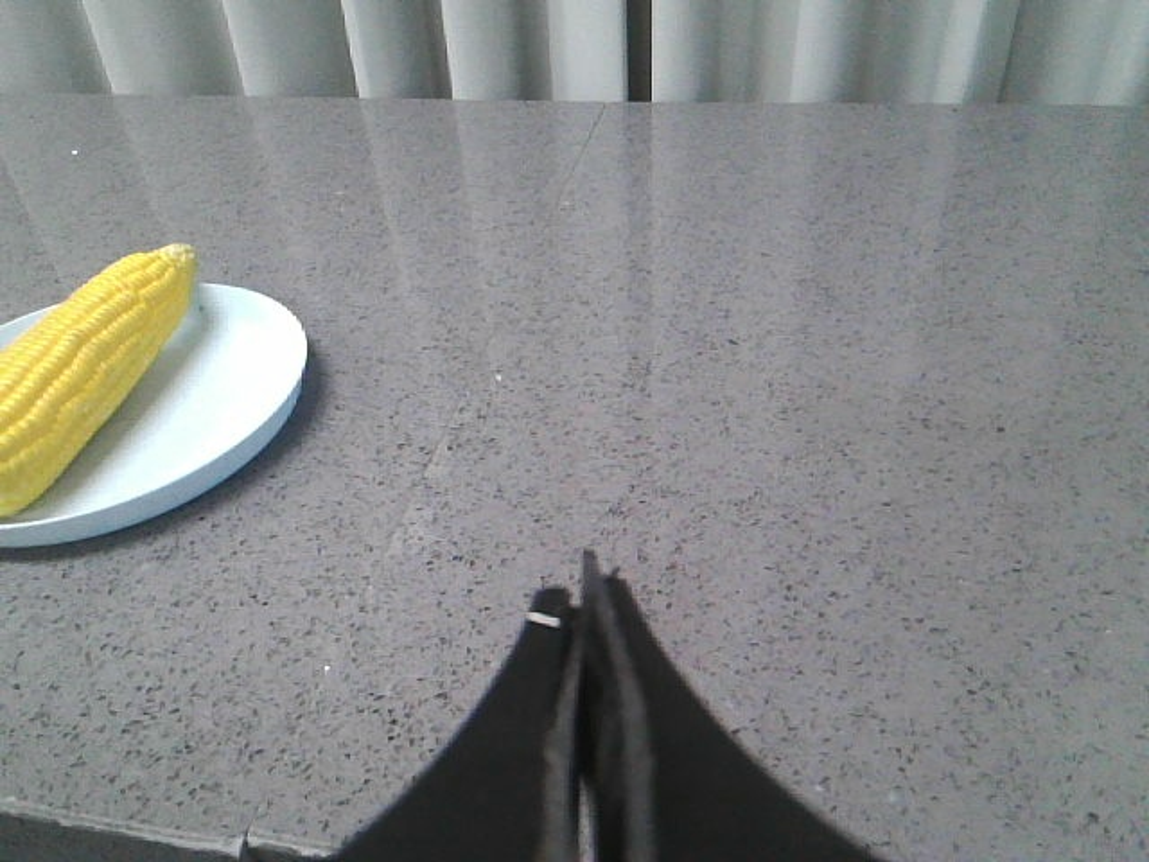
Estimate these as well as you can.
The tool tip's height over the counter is 14.7 cm.
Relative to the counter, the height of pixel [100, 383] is 3.1 cm.
